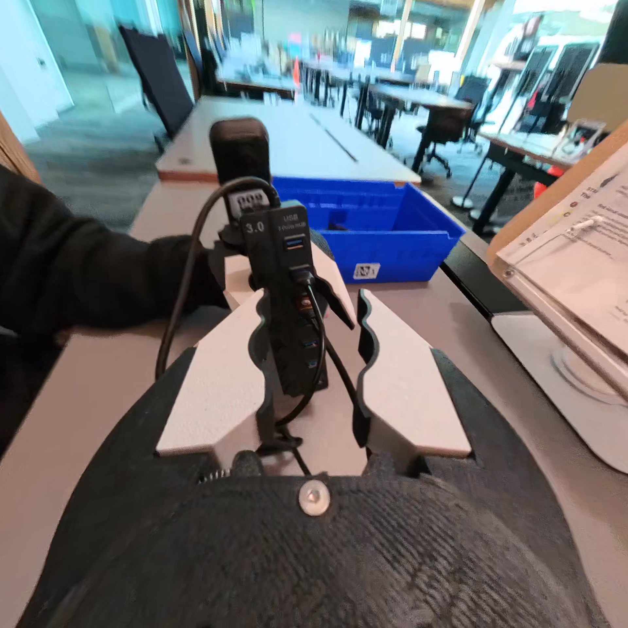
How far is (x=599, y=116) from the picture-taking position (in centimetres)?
130.3

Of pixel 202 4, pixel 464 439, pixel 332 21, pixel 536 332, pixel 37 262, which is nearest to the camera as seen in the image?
pixel 464 439

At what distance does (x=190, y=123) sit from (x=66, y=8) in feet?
15.955

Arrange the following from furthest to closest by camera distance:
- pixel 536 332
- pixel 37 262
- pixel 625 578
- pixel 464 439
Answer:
pixel 536 332, pixel 37 262, pixel 625 578, pixel 464 439

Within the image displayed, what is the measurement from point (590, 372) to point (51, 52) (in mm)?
6175

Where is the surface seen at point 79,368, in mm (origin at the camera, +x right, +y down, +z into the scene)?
(-258, 60, 290)

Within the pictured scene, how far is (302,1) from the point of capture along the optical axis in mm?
4431

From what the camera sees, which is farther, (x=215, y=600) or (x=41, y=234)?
(x=41, y=234)

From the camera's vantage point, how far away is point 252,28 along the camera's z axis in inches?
174.68

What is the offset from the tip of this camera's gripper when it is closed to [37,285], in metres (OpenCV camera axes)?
(-0.311, -0.018, 0.144)

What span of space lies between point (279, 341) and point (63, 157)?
376.8 centimetres

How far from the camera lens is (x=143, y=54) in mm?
926

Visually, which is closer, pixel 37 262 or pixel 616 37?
pixel 37 262

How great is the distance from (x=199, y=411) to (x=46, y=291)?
1.183 ft

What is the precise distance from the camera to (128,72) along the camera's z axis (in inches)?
176.80

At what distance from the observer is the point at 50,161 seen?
98.85 inches

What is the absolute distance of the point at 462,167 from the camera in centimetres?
389.7

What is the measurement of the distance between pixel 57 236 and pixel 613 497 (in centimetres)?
63.9

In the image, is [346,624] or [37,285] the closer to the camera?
[346,624]

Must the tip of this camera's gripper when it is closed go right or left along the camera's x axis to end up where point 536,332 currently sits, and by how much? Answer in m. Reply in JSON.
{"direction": "right", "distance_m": 0.344}

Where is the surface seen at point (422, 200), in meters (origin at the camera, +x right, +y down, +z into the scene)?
(0.207, -0.216, 0.502)

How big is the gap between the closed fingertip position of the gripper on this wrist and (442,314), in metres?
0.339

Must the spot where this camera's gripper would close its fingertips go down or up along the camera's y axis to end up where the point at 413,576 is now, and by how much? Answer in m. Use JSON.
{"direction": "down", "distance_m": 0.055}

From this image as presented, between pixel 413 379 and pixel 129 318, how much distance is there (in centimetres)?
35.3

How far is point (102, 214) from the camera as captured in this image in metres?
1.926

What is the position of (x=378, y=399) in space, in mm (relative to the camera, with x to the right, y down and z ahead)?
(18, 24, 73)

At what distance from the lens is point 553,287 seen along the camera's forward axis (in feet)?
0.942
